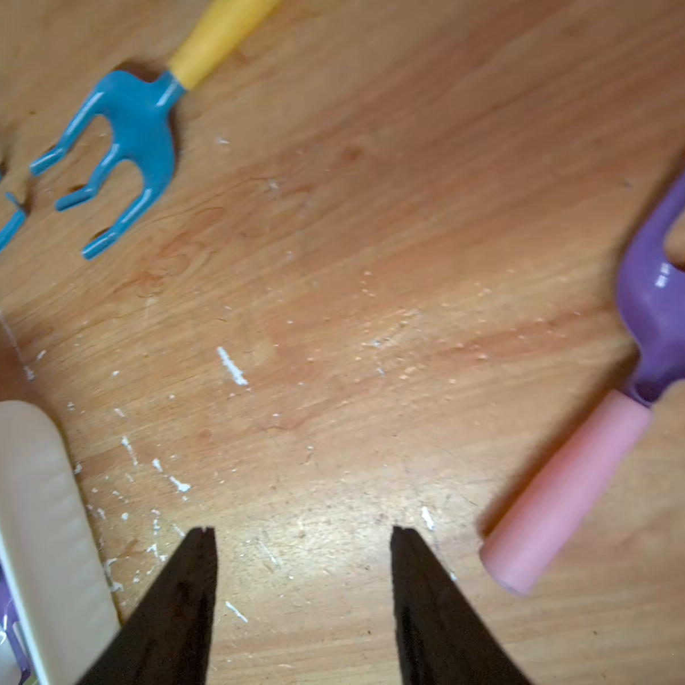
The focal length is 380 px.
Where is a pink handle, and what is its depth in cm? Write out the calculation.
Position in the image: (557, 500)
Edge pixels: (496, 581), (631, 399)
Apparent size = sqrt((631 - 496)^2 + (581 - 399)^2) = 227 px
Real size: about 10.0 cm
Distance from the camera = focal length * real size / apparent size = 380 * 10.0 / 227 = 16.7 cm
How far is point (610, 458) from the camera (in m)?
0.171
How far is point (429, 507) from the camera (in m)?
0.215
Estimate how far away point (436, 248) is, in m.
0.199
